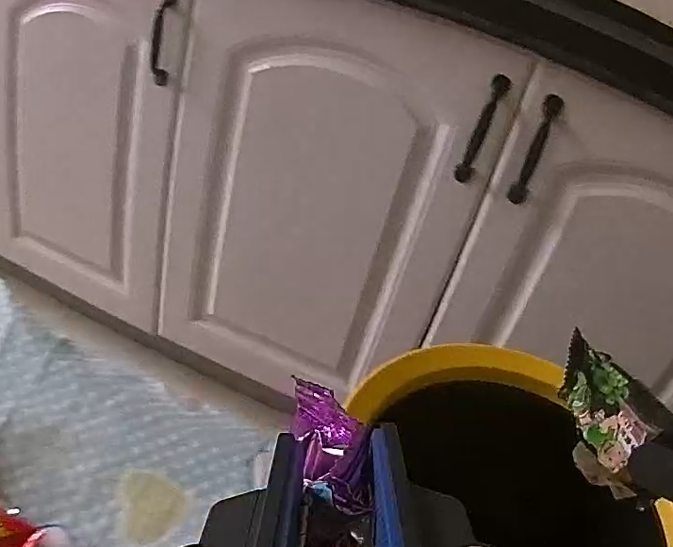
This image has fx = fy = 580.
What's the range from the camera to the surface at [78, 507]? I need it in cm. Around 20.3 cm
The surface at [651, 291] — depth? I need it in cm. Around 60.5 cm
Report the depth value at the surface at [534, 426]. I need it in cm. Around 42.9 cm
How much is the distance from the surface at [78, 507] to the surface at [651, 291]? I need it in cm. Around 62.3 cm
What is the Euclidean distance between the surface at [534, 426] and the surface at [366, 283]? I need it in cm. Around 35.0 cm
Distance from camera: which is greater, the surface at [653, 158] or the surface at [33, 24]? The surface at [33, 24]
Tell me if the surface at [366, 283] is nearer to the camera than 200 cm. Yes
